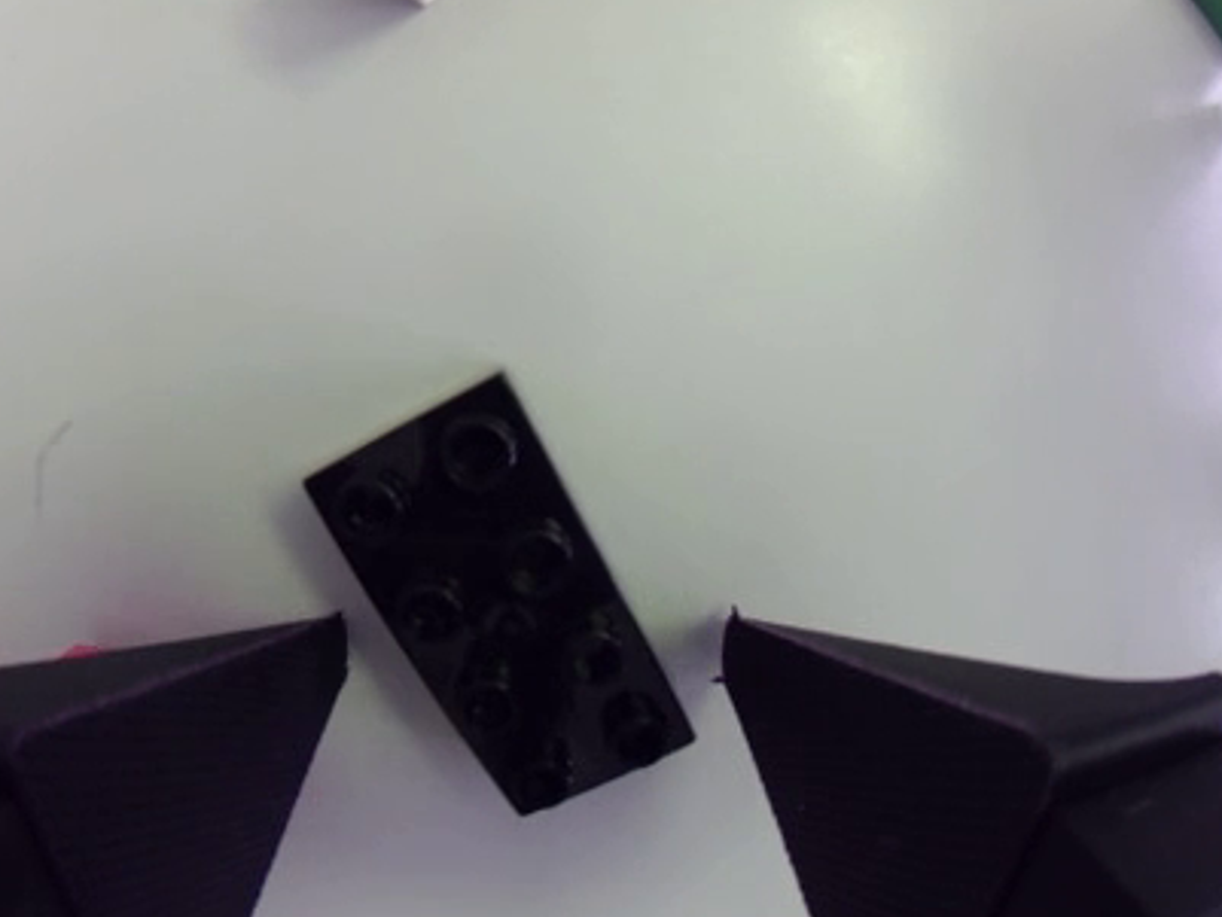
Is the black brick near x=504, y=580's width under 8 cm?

yes

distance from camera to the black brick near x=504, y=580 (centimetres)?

10.7 cm from the camera.

